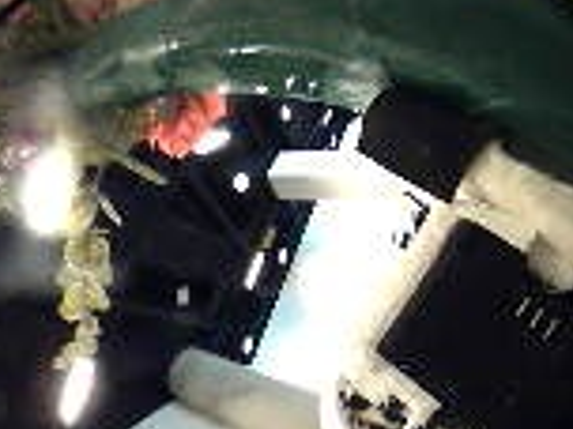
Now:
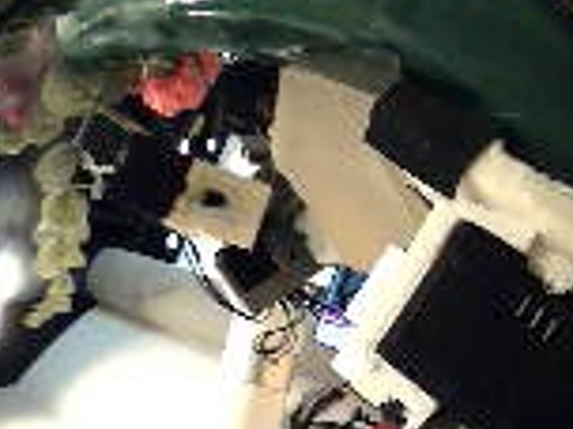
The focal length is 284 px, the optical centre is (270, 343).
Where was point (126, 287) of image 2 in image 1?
[206, 387]
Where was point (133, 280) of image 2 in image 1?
[213, 381]
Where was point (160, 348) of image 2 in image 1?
out of view
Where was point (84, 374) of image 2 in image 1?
out of view
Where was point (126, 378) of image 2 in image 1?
out of view
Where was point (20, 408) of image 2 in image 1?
out of view
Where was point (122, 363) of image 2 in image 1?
out of view
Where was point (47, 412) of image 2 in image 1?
out of view
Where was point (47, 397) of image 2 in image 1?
out of view
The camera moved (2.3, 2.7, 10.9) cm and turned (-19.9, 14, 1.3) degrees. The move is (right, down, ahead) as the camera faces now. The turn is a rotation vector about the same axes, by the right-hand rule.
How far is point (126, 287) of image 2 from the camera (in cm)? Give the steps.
In image 1: (206, 387)
Lens distortion: too large to triangulate
Estimated depth ≈ 242.9 cm
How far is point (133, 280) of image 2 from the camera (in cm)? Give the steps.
In image 1: (213, 381)
Lens distortion: too large to triangulate
Estimated depth ≈ 242.3 cm
